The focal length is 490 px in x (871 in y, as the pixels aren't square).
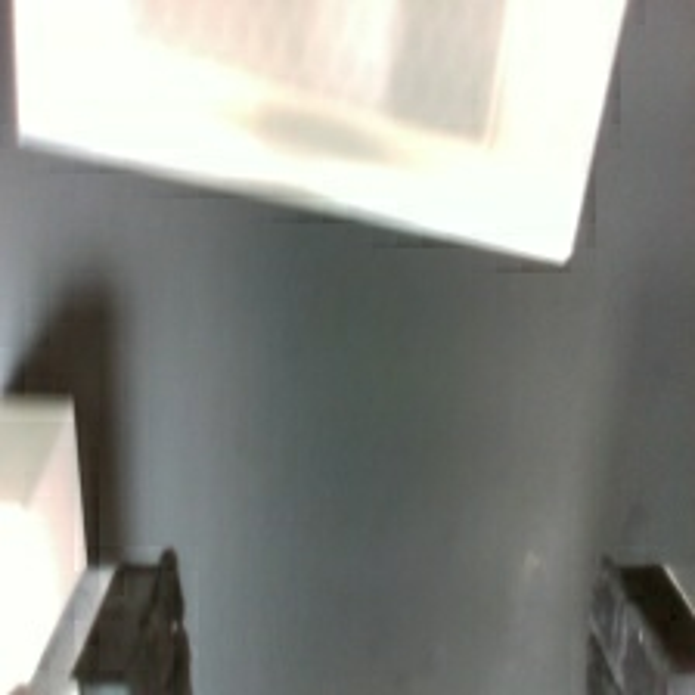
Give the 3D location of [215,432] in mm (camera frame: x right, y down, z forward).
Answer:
(-42, 16, 150)

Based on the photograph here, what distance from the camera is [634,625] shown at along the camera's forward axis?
7.3cm

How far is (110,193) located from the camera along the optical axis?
0.130 meters

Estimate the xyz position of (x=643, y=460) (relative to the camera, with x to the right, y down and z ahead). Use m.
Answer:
(0.102, 0.023, 0.172)

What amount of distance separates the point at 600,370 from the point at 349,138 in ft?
0.309

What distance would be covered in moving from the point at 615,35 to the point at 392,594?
120 mm

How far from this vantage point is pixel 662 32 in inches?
5.39

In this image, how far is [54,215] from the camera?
130 millimetres

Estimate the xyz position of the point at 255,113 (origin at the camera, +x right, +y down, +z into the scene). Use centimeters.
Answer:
(-2.5, -3.4, 12.9)

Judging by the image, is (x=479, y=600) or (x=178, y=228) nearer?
(x=178, y=228)

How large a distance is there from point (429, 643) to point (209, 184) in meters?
0.119

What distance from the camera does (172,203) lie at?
13.3 cm

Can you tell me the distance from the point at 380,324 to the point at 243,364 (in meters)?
0.041

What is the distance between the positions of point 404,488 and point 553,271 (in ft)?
0.199

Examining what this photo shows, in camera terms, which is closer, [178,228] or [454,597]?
[178,228]

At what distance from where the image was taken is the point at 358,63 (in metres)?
0.129

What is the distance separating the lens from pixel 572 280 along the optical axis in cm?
15.2

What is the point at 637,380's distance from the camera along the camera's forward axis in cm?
16.4

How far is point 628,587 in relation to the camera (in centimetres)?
7.6

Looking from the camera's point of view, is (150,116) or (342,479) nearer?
(150,116)

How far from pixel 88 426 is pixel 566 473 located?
0.154 metres
